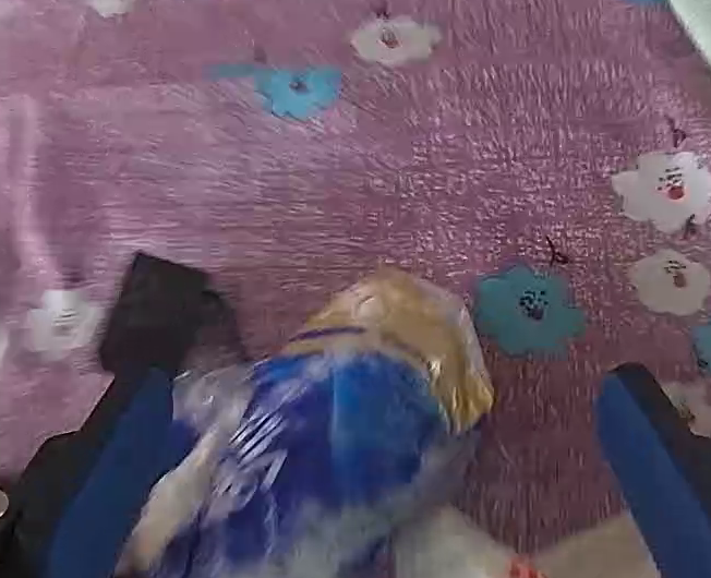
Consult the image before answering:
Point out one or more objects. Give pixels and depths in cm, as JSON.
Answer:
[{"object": "blue-and-gold bag", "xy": [329, 473], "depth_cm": 12.5}]

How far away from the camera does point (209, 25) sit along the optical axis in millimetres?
219

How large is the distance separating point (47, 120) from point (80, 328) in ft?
0.273

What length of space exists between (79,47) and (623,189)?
19.9cm

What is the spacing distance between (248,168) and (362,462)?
0.328ft

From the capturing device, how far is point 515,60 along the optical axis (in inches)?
7.45

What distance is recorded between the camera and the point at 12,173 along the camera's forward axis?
8.23 inches

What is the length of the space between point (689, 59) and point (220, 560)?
0.182 metres

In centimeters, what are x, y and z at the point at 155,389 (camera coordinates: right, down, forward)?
(-3.2, 1.7, 10.5)

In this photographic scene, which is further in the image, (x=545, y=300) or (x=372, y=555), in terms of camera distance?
(x=545, y=300)

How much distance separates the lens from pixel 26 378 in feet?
0.592

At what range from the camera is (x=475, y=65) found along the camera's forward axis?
0.628 ft

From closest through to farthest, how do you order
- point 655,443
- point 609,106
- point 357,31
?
point 655,443, point 609,106, point 357,31

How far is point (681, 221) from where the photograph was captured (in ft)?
0.529

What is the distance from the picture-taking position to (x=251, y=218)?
0.606ft

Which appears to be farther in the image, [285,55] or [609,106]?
[285,55]

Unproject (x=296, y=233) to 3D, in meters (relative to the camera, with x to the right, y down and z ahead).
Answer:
(-0.016, -0.015, 0.181)

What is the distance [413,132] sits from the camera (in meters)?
0.186
